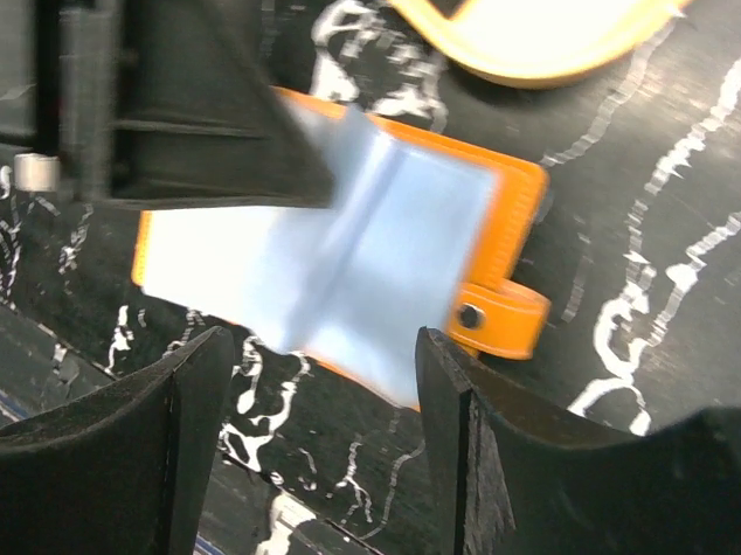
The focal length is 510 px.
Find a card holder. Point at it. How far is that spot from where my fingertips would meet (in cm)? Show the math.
Where the fingertips would meet: at (320, 340), depth ≈ 14.9 cm
Card holder: at (333, 277), depth ≈ 19.8 cm
Ahead = object depth - fingertip depth = 19.8 - 14.9 = 4.9 cm
Right of the fingertips ≈ 0.3 cm
Down from the fingertips ≈ -1.9 cm
Distance = √(ahead² + right² + down²) = √(4.9² + 0.3² + (-1.9)²) = 5.3 cm
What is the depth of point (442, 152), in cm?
17.5
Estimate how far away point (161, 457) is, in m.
0.09
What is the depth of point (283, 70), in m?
0.20
